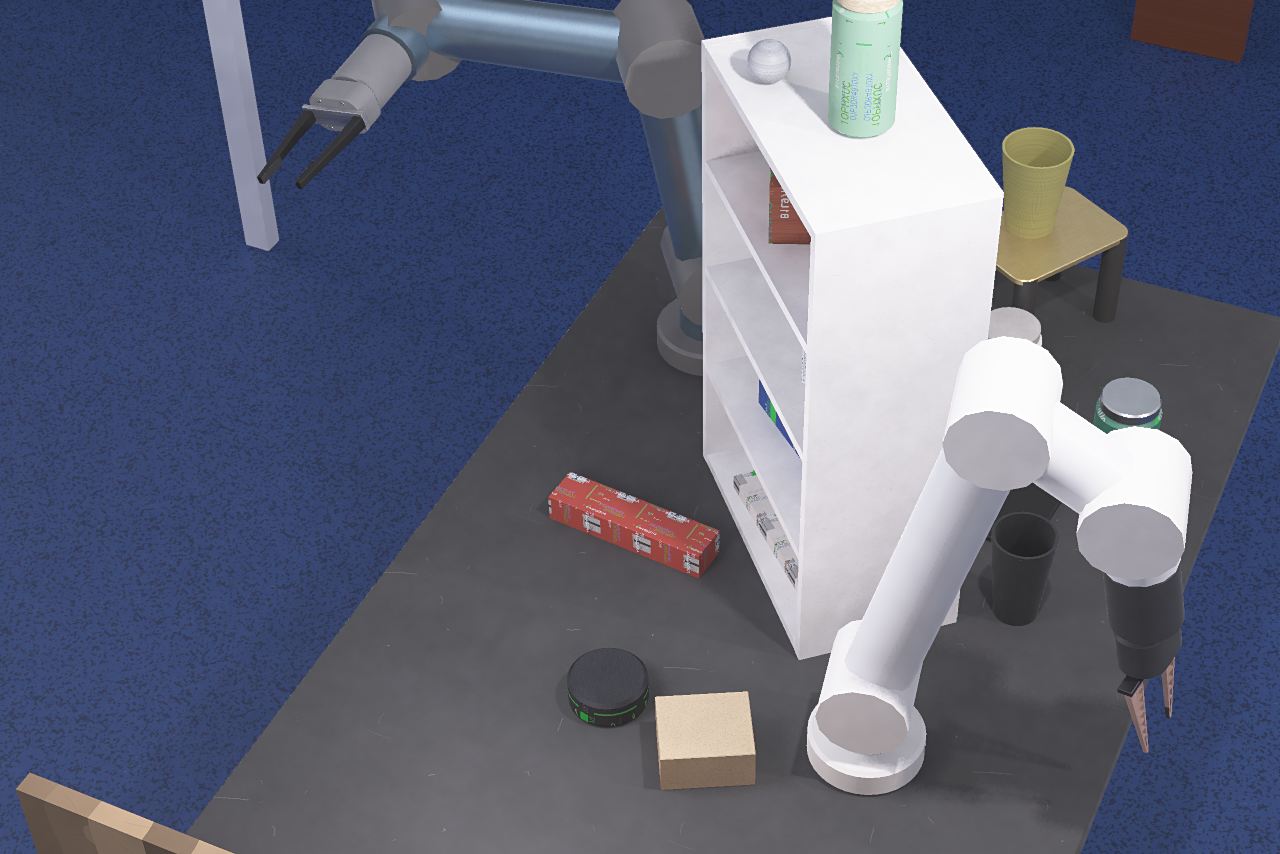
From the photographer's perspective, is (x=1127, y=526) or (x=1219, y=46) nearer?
(x=1127, y=526)

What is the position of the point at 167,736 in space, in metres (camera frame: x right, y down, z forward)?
(-0.711, 0.465, 3.319)

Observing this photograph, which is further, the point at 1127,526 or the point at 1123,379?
the point at 1123,379

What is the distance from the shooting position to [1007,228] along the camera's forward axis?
105.69 inches

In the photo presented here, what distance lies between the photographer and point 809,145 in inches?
81.59

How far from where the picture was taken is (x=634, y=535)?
2.458m

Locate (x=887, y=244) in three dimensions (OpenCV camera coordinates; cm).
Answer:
(22.5, -16.6, 200.3)

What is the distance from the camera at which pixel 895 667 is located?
211.6 centimetres

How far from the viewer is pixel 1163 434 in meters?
1.938

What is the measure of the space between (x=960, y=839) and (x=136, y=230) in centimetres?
256.5

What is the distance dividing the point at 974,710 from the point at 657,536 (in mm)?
400

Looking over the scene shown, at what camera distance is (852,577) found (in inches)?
90.21

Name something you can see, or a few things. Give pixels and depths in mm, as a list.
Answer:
- can (608, 687): 2286 mm
- box (634, 524): 2461 mm

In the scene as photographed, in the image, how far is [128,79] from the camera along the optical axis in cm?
464.1

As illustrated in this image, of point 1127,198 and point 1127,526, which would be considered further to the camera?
point 1127,198

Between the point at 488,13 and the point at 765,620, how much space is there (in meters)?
0.762

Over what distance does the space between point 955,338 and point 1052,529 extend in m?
0.326

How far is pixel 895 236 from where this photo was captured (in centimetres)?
199.9
